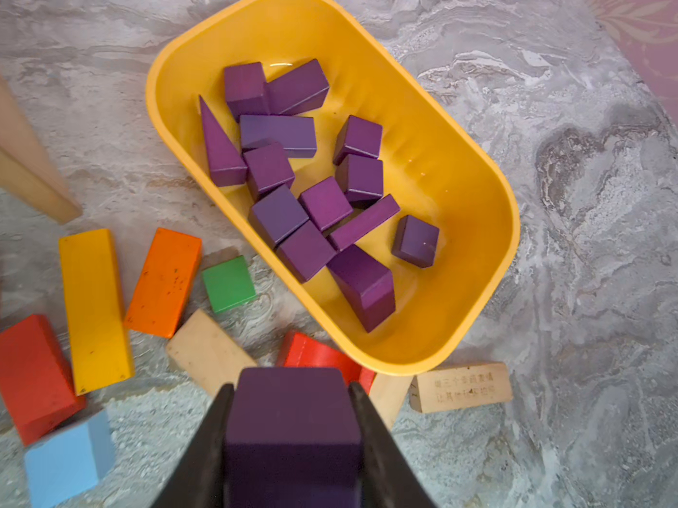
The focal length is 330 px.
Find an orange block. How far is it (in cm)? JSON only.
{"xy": [172, 263], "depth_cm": 20.3}
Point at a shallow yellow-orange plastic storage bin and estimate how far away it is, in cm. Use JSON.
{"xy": [284, 27], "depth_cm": 25.8}
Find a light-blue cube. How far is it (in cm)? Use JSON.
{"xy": [68, 461], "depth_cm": 16.6}
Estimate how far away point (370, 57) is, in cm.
24.4
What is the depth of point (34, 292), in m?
0.21
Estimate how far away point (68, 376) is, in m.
0.19
